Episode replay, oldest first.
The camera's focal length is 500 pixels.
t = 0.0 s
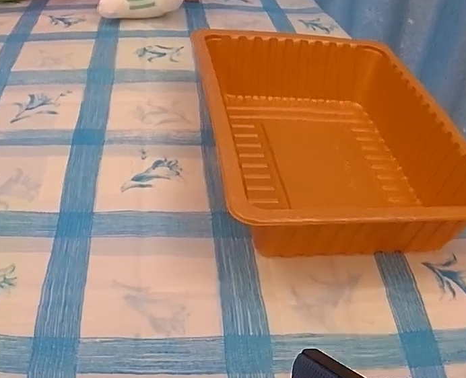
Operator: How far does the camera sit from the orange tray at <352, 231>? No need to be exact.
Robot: 34 centimetres
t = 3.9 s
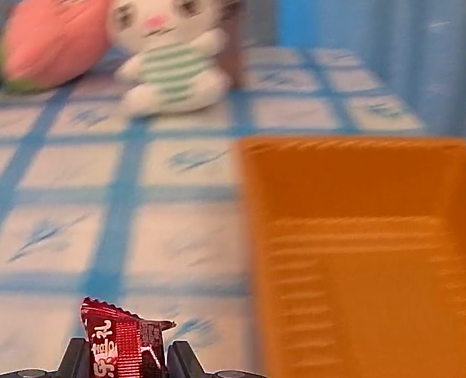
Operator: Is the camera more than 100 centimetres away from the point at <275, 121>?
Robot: no
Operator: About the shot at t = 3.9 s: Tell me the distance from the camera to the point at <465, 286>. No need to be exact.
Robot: 36 centimetres
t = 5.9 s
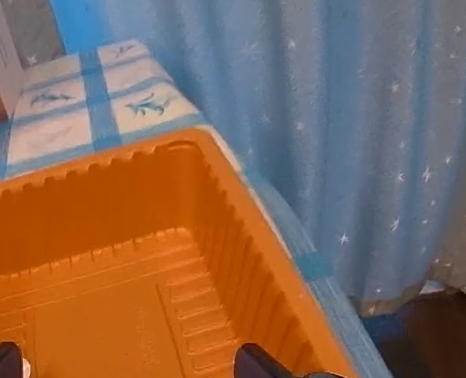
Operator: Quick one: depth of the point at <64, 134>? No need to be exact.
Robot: 51 centimetres
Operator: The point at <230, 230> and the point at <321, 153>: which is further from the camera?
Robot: the point at <321, 153>
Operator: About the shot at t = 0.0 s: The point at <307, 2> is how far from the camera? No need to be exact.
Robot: 78 centimetres
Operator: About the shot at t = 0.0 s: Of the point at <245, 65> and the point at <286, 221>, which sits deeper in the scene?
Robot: the point at <245, 65>
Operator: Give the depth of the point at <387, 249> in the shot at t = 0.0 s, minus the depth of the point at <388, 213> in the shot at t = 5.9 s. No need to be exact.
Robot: -64 centimetres
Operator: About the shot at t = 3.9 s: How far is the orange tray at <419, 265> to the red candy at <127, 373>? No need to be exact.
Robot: 31 centimetres
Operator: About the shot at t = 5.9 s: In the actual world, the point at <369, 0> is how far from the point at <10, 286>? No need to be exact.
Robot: 68 centimetres
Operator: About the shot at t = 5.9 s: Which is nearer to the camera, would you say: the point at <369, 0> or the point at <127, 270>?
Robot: the point at <127, 270>
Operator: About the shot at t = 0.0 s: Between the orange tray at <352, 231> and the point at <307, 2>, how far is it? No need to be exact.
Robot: 55 centimetres
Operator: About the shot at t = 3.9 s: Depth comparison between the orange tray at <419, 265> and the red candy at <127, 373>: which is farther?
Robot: the orange tray
